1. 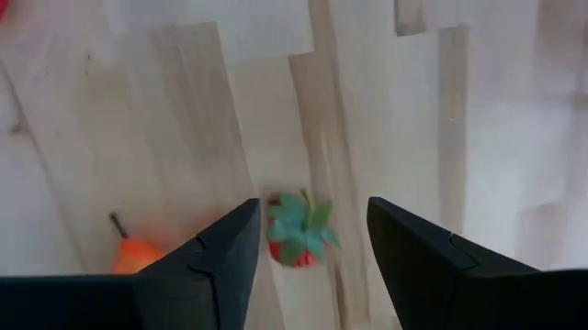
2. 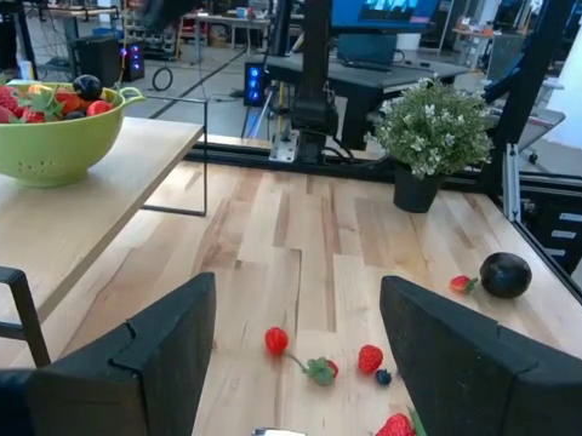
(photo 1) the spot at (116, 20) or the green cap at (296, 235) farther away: The green cap at (296, 235).
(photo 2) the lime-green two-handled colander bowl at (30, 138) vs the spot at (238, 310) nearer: The lime-green two-handled colander bowl at (30, 138).
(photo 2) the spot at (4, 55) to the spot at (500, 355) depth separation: 320.0 cm.
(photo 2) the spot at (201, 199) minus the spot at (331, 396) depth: 23.4 cm.
